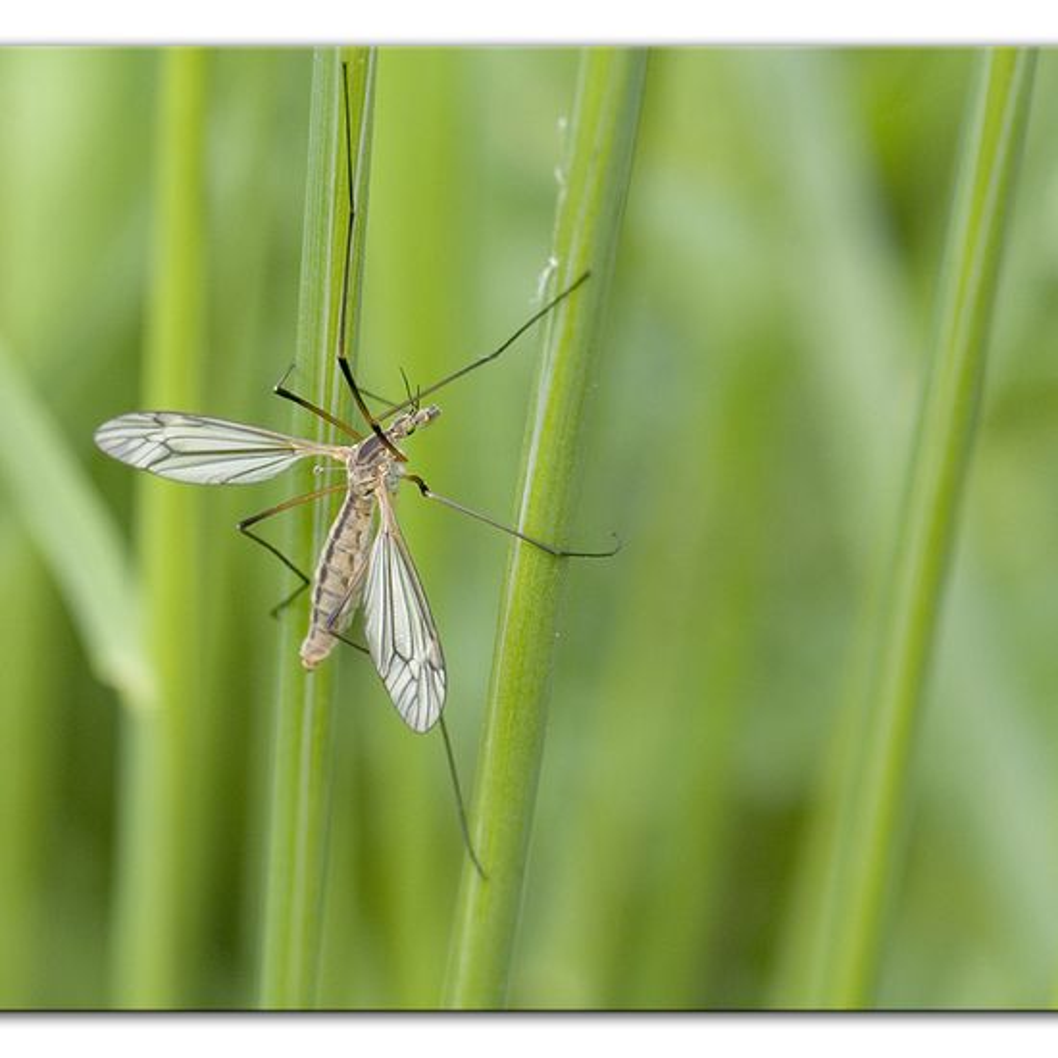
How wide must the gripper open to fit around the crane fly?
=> 0.030 meters
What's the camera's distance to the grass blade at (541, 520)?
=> 0.136 meters
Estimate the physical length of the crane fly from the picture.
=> 0.059 meters
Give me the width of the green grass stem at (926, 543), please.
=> 0.003 meters
